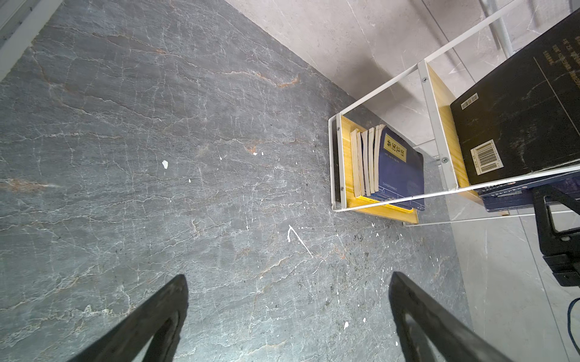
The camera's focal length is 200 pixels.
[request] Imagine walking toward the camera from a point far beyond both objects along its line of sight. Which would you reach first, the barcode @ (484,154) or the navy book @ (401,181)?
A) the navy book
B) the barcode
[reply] A) the navy book
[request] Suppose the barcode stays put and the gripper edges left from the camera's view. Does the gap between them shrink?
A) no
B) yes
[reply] A) no
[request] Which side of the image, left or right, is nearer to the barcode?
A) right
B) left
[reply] A) right
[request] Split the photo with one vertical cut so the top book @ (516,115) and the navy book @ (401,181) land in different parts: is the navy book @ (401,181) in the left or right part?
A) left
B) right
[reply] A) left
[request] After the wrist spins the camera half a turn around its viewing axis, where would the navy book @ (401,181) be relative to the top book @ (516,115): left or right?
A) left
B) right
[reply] B) right
